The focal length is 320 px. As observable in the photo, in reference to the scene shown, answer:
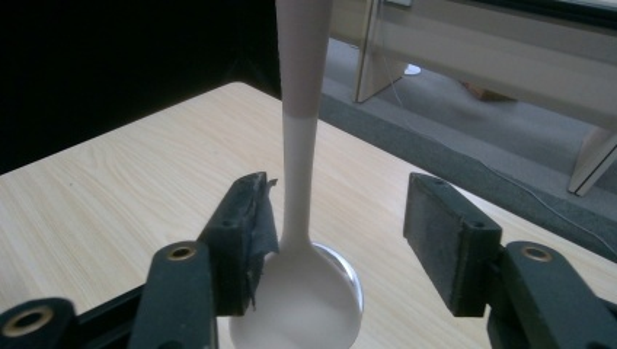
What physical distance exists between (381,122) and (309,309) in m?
1.827

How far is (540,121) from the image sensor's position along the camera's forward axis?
2.024 m

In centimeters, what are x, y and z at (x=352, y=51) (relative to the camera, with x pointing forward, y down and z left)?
(266.1, -104.7, -38.6)

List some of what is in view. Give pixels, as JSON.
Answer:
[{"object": "hanging ladle", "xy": [301, 191]}]

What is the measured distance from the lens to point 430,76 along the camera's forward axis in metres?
2.422

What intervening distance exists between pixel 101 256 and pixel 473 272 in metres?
0.430

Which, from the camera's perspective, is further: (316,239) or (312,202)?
(312,202)

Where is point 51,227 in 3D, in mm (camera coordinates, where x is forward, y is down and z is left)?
(410, 68, 334)

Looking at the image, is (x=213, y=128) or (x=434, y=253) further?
(x=213, y=128)

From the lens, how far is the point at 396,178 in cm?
51.4

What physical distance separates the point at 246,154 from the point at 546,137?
2065mm

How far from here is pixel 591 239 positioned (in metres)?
1.352

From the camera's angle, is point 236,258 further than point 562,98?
No

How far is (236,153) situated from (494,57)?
1436 mm

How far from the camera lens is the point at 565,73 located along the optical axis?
52.02 inches

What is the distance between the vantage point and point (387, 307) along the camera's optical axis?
352mm

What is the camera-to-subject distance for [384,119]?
6.429 ft

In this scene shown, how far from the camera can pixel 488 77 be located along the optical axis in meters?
1.512
